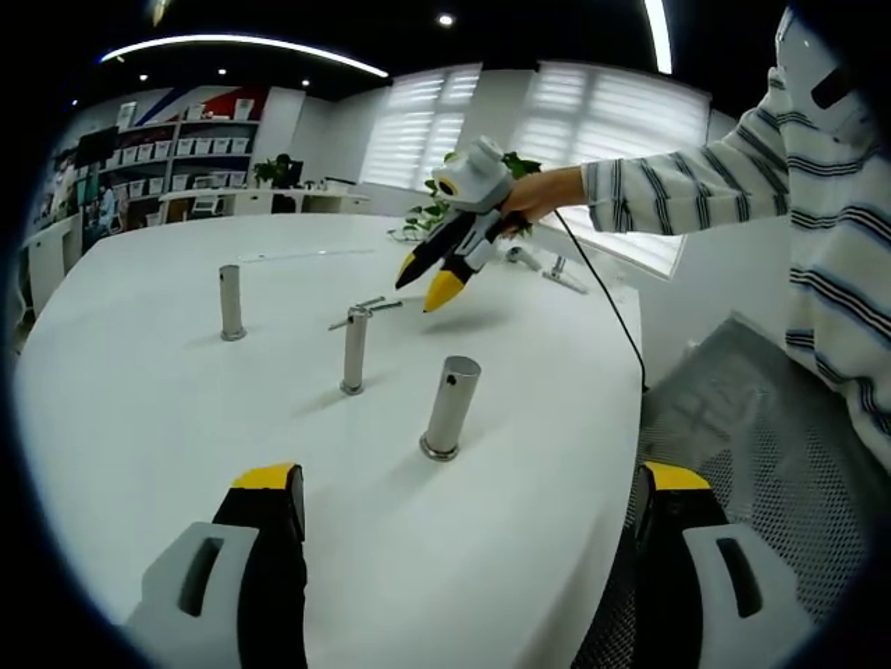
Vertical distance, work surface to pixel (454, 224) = 114 mm
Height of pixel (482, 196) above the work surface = 155 mm
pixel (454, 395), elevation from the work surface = 51 mm
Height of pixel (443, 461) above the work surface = 0 mm
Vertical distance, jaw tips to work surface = 44 mm
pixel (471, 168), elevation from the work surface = 183 mm
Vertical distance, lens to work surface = 143 mm
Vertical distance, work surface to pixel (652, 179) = 248 mm
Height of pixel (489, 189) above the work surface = 165 mm
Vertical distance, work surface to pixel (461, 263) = 82 mm
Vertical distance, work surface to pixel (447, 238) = 95 mm
